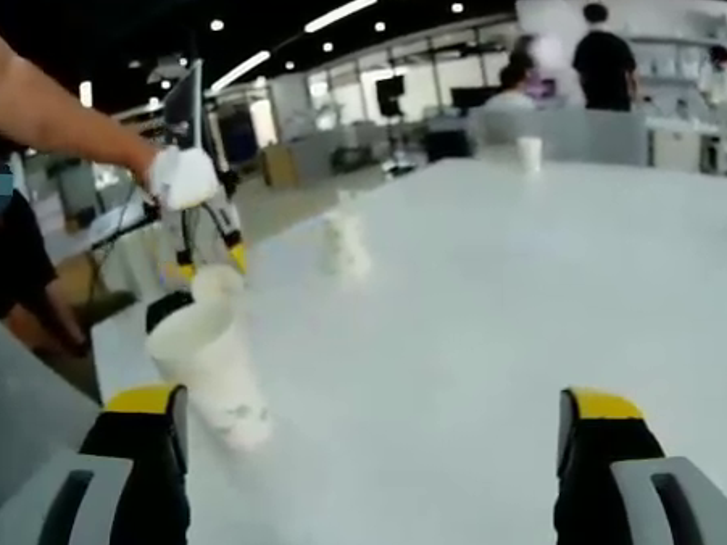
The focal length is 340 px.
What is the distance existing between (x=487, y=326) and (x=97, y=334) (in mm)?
582

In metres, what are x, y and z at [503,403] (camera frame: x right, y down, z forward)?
(0.105, 0.102, 0.231)

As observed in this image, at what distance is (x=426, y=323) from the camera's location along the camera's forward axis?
13.67 inches

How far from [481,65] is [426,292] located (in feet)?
18.76

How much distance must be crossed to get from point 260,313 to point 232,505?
0.27m

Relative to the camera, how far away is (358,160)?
17.960 ft

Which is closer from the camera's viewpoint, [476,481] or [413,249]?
[476,481]

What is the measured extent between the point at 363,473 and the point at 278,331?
217 millimetres

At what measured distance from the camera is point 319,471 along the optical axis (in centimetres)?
21.0

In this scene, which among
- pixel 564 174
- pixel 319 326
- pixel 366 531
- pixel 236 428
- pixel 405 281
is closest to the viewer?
pixel 366 531

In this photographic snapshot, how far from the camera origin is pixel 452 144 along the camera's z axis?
163.86 inches

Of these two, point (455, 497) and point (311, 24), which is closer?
point (455, 497)

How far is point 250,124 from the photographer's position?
5.16 metres

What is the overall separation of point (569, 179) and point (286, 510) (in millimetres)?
859

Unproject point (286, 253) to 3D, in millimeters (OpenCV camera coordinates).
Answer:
(-141, -33, 609)

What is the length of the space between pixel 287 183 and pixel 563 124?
15.913 feet

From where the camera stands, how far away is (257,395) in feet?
0.77

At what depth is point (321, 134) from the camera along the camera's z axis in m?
5.17

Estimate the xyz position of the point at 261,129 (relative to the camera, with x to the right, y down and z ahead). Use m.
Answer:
(-1.738, -2.387, 5.231)

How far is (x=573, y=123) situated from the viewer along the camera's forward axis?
2.733 ft

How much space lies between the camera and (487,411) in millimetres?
228

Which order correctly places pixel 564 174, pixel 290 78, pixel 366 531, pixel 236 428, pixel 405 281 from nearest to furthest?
1. pixel 366 531
2. pixel 236 428
3. pixel 405 281
4. pixel 564 174
5. pixel 290 78
